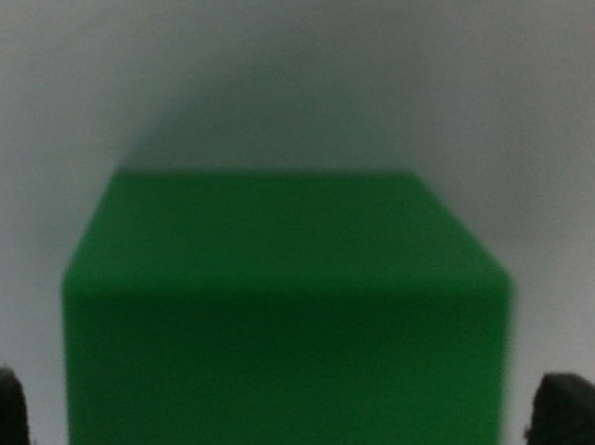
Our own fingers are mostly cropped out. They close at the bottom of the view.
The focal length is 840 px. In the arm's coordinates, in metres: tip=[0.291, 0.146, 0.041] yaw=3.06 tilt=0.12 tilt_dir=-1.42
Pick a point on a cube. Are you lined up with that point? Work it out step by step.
Cube: pixel (286, 362)
Going straight down, the gripper lands at: (280, 431)
Error right in the picture ≈ 0.000 m
Error up in the picture ≈ 0.014 m
Picture right, in the arm's axes = (cos(yaw), sin(yaw)) = (cos(3.06), sin(3.06)) = (-0.997, 0.082)
Picture up, in the arm's axes = (-sin(yaw), cos(yaw)) = (-0.082, -0.997)
Move = error right × picture right + error up × picture up = 0.000 × (-0.997, 0.082) + 0.014 × (-0.082, -0.997) = (-0.001, -0.014) m
Goal = tip + move = (0.291, 0.146) + (-0.001, -0.014) = (0.290, 0.132) m
Distance to move = √((-0.001)² + (-0.014)²) = 0.014 m
Lined up (within 0.02 m)? 0.014 < 0.02, so yes
